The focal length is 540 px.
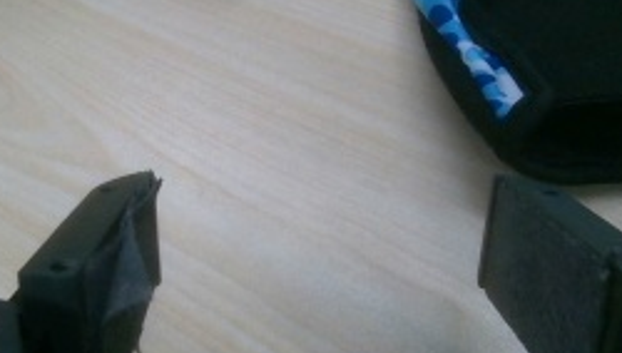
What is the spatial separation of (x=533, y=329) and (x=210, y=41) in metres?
0.130

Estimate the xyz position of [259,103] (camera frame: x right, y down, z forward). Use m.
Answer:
(-0.016, -0.022, 0.161)

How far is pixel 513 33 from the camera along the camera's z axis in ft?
0.485

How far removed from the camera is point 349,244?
138 mm

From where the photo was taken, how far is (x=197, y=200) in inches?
5.80

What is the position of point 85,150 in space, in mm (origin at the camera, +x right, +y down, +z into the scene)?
(-69, -8, 159)

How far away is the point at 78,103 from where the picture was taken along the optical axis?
16.8 centimetres

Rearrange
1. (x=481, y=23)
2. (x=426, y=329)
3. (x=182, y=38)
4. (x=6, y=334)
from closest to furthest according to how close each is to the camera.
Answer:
(x=6, y=334), (x=426, y=329), (x=481, y=23), (x=182, y=38)

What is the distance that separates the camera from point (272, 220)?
0.143 m

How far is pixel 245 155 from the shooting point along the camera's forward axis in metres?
0.153

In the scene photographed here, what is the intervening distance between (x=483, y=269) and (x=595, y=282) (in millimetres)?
43

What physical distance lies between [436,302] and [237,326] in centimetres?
4.8

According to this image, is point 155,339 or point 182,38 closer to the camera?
point 155,339

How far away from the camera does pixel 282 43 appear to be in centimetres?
17.2

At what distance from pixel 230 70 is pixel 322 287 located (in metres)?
0.075

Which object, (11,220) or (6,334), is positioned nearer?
(6,334)

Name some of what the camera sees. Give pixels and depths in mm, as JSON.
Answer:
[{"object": "blue camouflage glove", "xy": [588, 33], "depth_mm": 149}]

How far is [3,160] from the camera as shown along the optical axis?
0.160m
